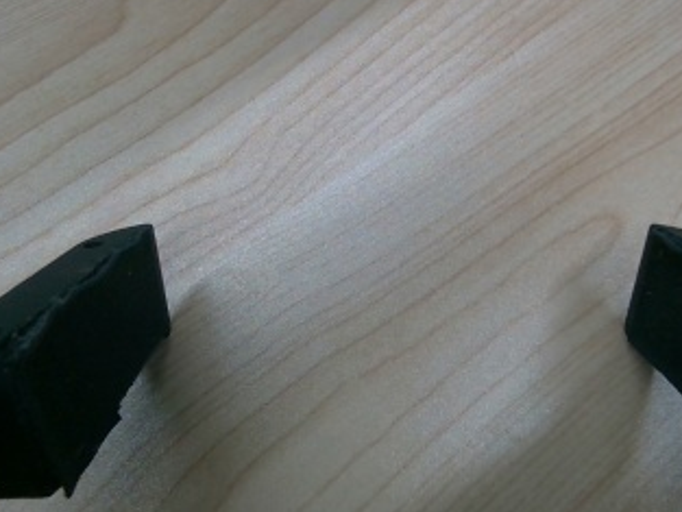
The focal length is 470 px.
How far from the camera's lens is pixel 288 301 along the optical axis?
0.10 metres

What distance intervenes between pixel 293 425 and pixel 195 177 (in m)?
0.06

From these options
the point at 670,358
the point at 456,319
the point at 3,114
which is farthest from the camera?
the point at 3,114

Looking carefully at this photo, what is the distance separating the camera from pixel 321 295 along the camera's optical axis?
0.10 meters

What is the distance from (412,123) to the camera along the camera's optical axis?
0.378ft

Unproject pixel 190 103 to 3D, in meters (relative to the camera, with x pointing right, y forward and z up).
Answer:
(-0.037, 0.118, 0.038)

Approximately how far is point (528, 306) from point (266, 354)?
55 millimetres

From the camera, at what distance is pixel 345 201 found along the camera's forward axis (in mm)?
107

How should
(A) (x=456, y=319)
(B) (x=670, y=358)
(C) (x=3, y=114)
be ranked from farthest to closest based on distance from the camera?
1. (C) (x=3, y=114)
2. (A) (x=456, y=319)
3. (B) (x=670, y=358)

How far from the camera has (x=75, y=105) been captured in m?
0.12

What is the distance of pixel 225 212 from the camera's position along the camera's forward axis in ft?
0.35

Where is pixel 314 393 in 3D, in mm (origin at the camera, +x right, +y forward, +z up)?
(-5, 92, -27)

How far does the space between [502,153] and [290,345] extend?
0.07m

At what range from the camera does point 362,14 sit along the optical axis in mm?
129

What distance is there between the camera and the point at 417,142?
11.3cm

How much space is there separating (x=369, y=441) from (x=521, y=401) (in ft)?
0.10

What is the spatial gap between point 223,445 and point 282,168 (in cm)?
6.0

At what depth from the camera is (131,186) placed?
11.0 cm

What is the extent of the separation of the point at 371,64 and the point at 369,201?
41 millimetres

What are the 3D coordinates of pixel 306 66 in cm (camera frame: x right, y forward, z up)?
(-0.9, 12.2, 4.9)

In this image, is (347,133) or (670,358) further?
(347,133)

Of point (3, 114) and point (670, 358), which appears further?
point (3, 114)
